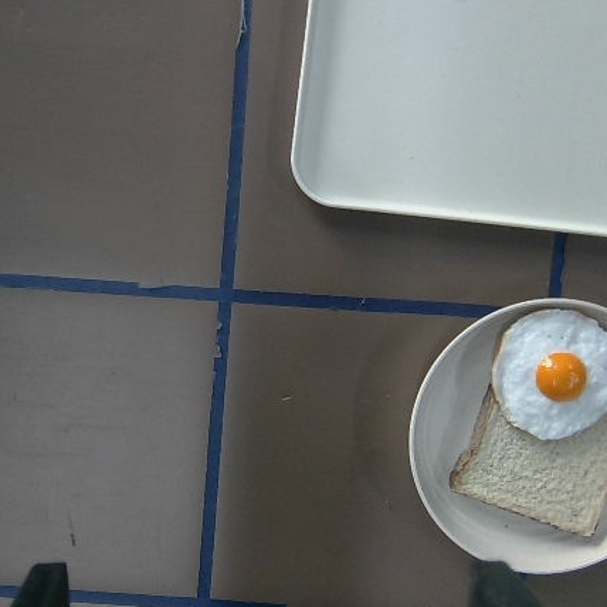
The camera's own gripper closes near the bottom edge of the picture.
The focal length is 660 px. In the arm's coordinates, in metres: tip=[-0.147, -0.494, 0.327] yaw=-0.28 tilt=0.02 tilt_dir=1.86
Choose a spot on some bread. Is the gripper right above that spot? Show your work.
Bread: pixel (550, 481)
Where the gripper would land: (233, 379)
Error right in the picture ≈ 0.228 m
Error up in the picture ≈ -0.074 m
Picture right, in the arm's axes = (cos(yaw), sin(yaw)) = (cos(-0.28), sin(-0.28)) = (0.961, -0.276)
Picture up, in the arm's axes = (-sin(yaw), cos(yaw)) = (0.276, 0.961)
Move = error right × picture right + error up × picture up = 0.228 × (0.961, -0.276) + (-0.074) × (0.276, 0.961) = (0.199, -0.134) m
Goal = tip + move = (-0.147, -0.494) + (0.199, -0.134) = (0.052, -0.628) m
Length of the move = √(0.199² + (-0.134)²) = 0.240 m
Lined up (within 0.02 m)? 0.240 ≥ 0.02, so no
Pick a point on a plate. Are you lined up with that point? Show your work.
Plate: pixel (489, 532)
Where the gripper would land: (233, 379)
Error right in the picture ≈ 0.189 m
Error up in the picture ≈ -0.115 m
Picture right, in the arm's axes = (cos(yaw), sin(yaw)) = (cos(-0.28), sin(-0.28)) = (0.961, -0.276)
Picture up, in the arm's axes = (-sin(yaw), cos(yaw)) = (0.276, 0.961)
Move = error right × picture right + error up × picture up = 0.189 × (0.961, -0.276) + (-0.115) × (0.276, 0.961) = (0.150, -0.163) m
Goal = tip + move = (-0.147, -0.494) + (0.150, -0.163) = (0.003, -0.657) m
Length of the move = √(0.150² + (-0.163)²) = 0.222 m
Lined up (within 0.02 m)? 0.222 ≥ 0.02, so no
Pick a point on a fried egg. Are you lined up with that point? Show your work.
Fried egg: pixel (559, 365)
Where the gripper would land: (233, 379)
Error right in the picture ≈ 0.223 m
Error up in the picture ≈ 0.013 m
Picture right, in the arm's axes = (cos(yaw), sin(yaw)) = (cos(-0.28), sin(-0.28)) = (0.961, -0.276)
Picture up, in the arm's axes = (-sin(yaw), cos(yaw)) = (0.276, 0.961)
Move = error right × picture right + error up × picture up = 0.223 × (0.961, -0.276) + 0.013 × (0.276, 0.961) = (0.218, -0.049) m
Goal = tip + move = (-0.147, -0.494) + (0.218, -0.049) = (0.071, -0.543) m
Length of the move = √(0.218² + (-0.049)²) = 0.223 m
Lined up (within 0.02 m)? 0.223 ≥ 0.02, so no
